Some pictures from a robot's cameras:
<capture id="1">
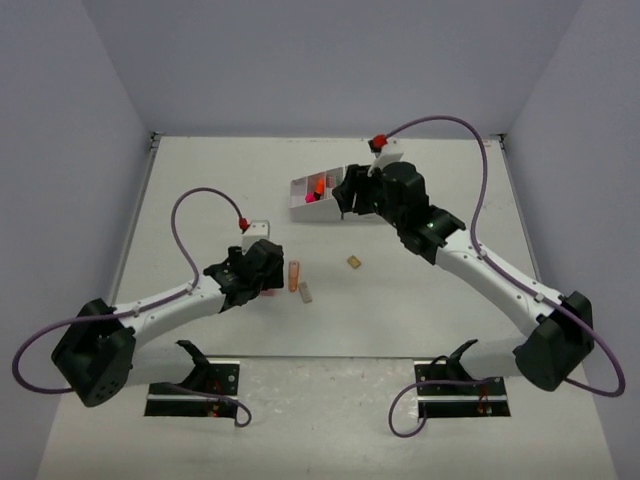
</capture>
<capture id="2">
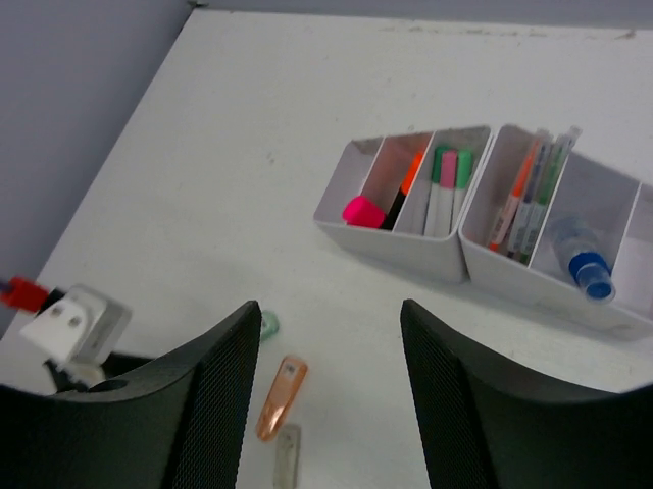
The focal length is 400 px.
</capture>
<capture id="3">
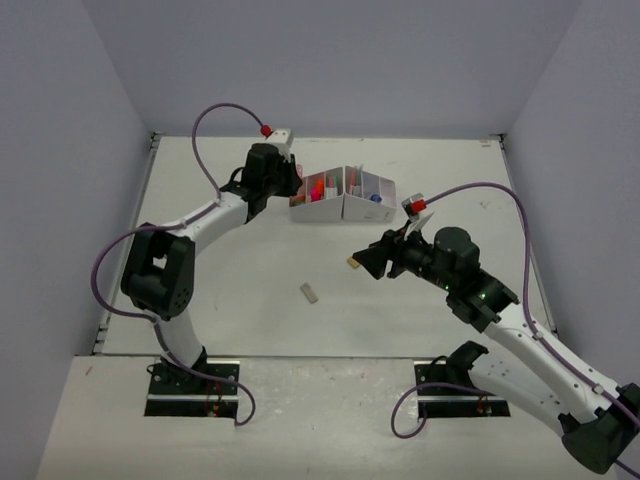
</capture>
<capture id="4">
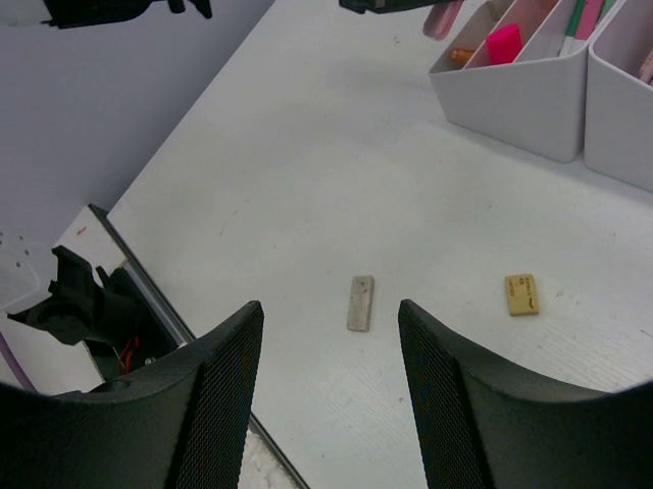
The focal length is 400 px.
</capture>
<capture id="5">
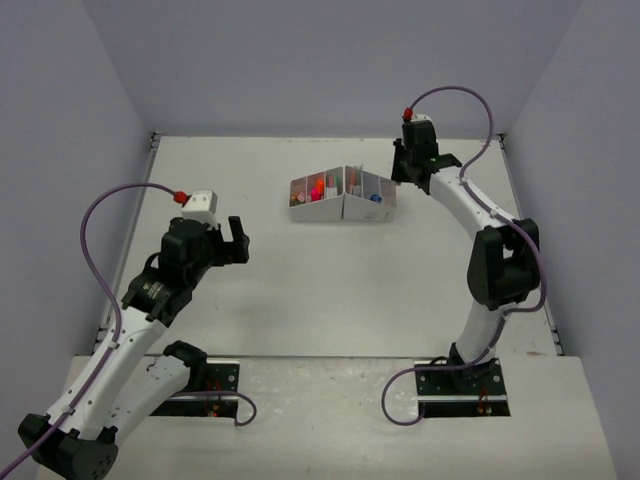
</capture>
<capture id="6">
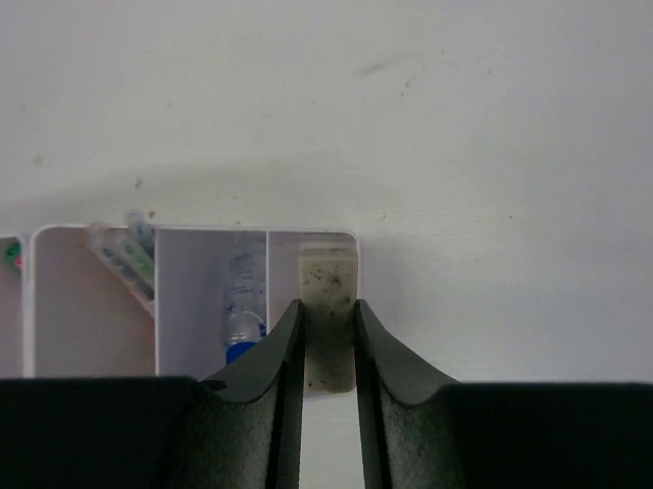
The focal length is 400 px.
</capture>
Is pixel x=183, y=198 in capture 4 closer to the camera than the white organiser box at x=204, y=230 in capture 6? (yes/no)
No
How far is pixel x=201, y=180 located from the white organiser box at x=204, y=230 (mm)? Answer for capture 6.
About 120 millimeters
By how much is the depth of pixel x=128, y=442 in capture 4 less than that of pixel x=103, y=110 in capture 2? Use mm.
610 millimeters
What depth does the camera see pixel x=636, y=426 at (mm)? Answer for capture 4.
About 38 millimeters
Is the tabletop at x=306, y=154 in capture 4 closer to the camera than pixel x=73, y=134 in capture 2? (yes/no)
Yes
